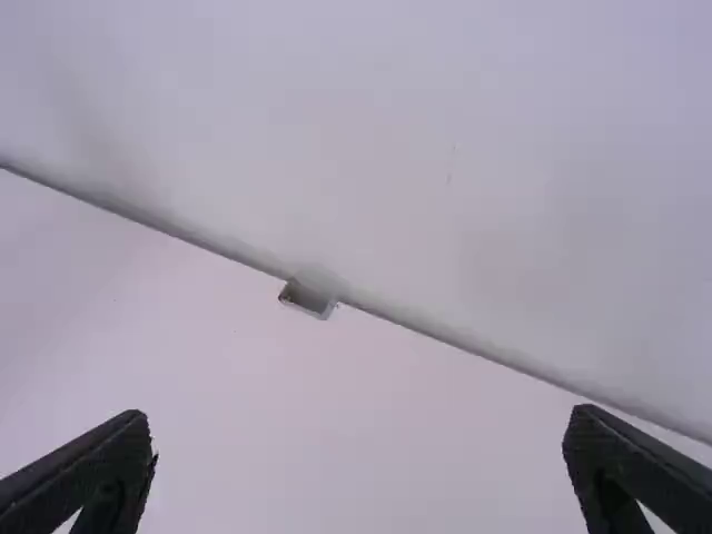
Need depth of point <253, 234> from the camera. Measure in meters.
Close to 0.532 m.
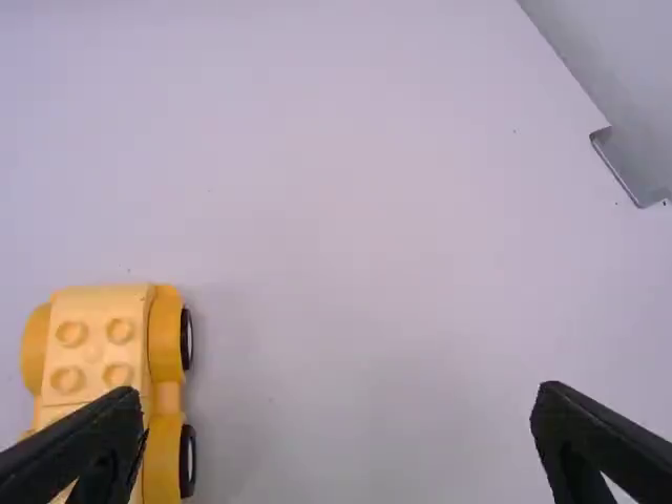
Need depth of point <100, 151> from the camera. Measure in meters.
Close to 0.216 m.
